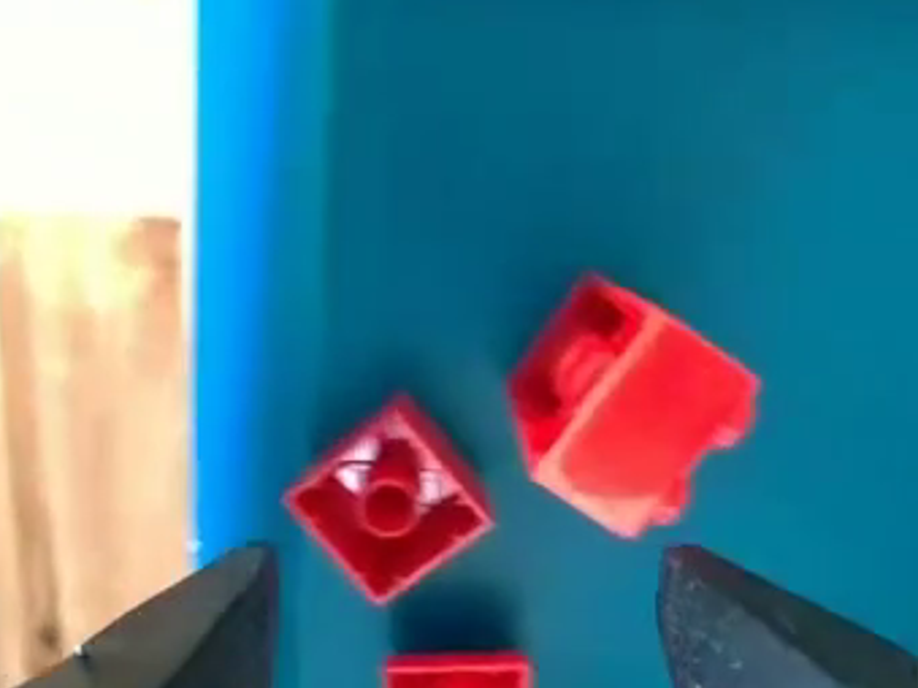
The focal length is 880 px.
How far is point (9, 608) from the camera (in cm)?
22.5
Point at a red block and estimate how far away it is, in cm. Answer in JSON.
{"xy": [629, 396], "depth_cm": 13.2}
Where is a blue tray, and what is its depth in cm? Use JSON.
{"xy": [894, 147], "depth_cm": 18.4}
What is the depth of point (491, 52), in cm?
18.2
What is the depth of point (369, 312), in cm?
19.8
